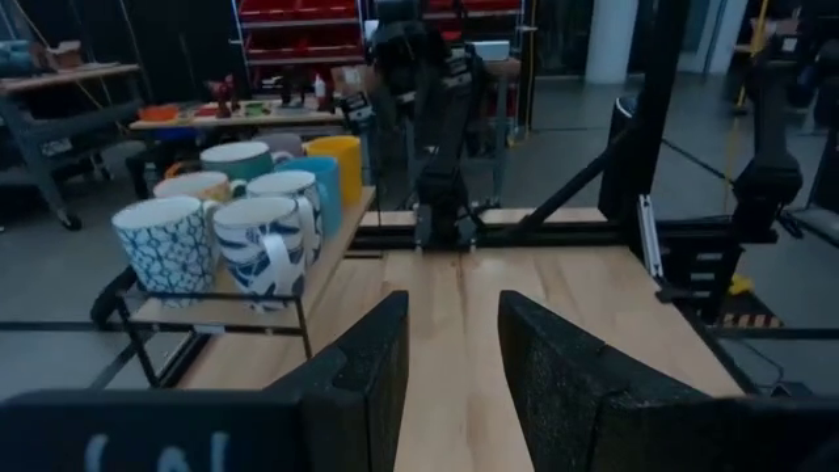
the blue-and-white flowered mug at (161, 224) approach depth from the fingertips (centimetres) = 29.7
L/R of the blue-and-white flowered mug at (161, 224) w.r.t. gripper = left
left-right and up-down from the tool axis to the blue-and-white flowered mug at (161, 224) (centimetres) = 26.8 to the left, 7.2 down
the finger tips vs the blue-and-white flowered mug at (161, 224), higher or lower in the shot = lower
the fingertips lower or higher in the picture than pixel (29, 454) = higher
